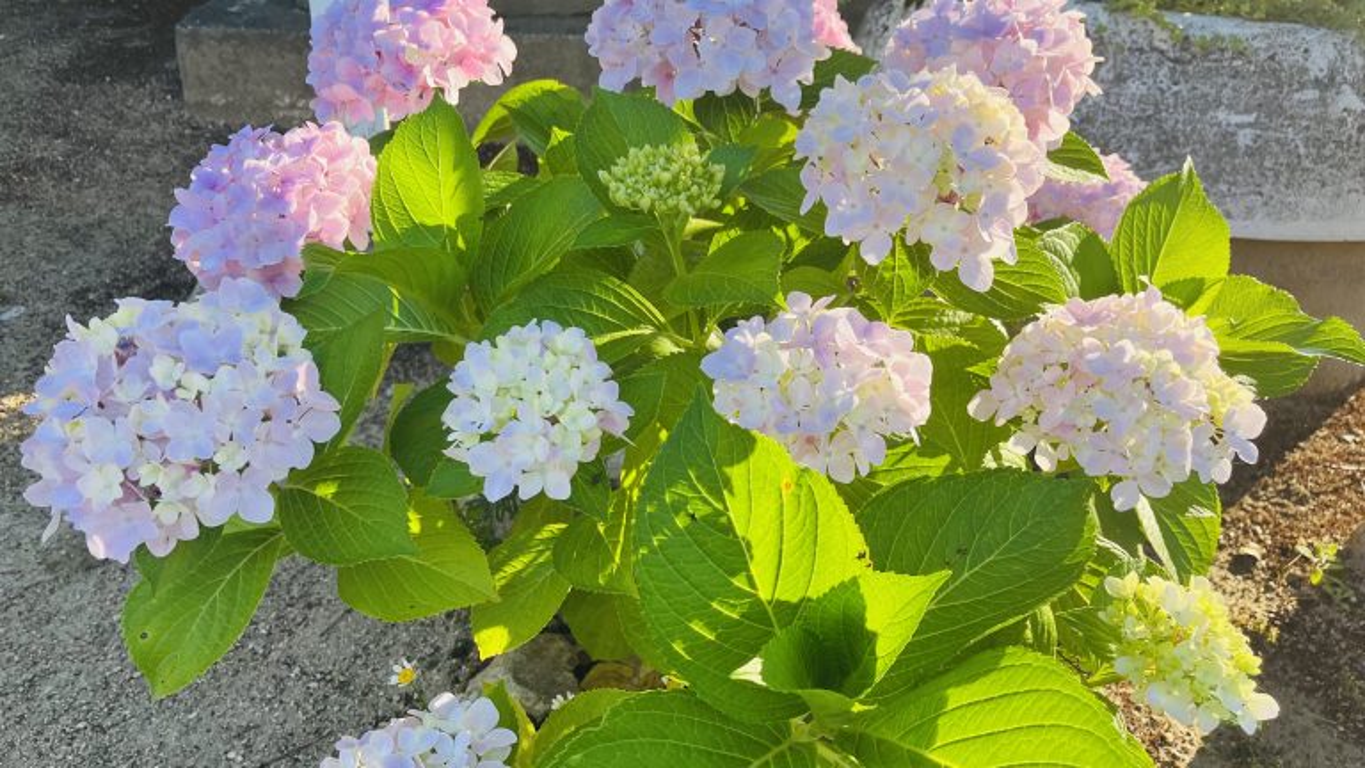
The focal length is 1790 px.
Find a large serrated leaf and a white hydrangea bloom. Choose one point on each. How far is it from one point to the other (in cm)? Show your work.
Large serrated leaf: pixel (734, 553), depth ≈ 87.4 cm
White hydrangea bloom: pixel (1122, 395), depth ≈ 92.9 cm
Offset across the image ≈ 21.7 cm
Depth offset = 92.9 - 87.4 = 5.5 cm
Straight-line distance = sqrt(offset across the image^2 + depth offset^2) = sqrt(21.7^2 + 5.5^2) = 22.4 cm
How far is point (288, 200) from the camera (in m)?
1.051
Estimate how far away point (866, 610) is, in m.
0.862
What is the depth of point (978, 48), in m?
1.034
